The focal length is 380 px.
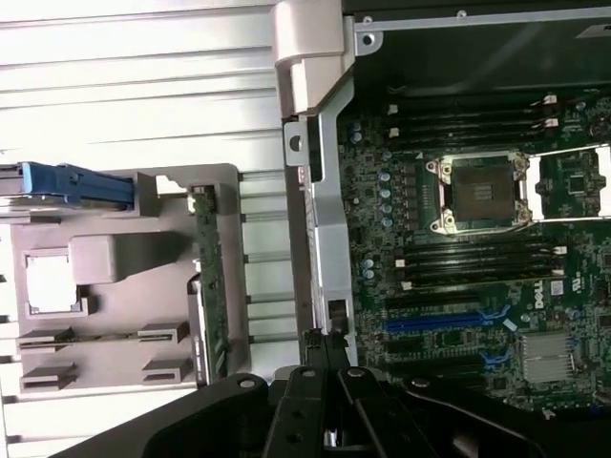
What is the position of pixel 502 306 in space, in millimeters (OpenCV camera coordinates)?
(186, 69, 351)

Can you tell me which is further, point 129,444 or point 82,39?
point 82,39

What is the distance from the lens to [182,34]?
1.165 feet

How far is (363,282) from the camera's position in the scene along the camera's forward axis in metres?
0.348

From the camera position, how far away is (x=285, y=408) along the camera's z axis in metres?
0.086

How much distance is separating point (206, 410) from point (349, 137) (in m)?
0.293

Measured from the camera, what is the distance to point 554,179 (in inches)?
13.69

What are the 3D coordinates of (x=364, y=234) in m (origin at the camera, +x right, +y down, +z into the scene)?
(0.055, 0.001, 0.345)

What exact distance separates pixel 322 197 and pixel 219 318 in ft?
0.531

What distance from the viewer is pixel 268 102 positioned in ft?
1.175

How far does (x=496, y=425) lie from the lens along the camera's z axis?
8.3 cm

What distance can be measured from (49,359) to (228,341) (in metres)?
0.176

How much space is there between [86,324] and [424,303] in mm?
320

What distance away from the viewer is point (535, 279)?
1.066ft

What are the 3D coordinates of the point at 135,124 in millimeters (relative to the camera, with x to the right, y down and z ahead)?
(-163, -105, 359)

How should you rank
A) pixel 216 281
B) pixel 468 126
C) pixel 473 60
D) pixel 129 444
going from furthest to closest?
pixel 468 126 → pixel 216 281 → pixel 473 60 → pixel 129 444

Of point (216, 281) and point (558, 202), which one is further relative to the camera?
point (558, 202)

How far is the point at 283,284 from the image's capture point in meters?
0.365

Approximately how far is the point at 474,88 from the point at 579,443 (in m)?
0.327

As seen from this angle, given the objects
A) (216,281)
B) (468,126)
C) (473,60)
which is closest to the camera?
(473,60)

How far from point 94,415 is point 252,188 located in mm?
273

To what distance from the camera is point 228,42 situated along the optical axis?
35.5 cm

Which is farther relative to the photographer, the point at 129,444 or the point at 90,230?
the point at 90,230
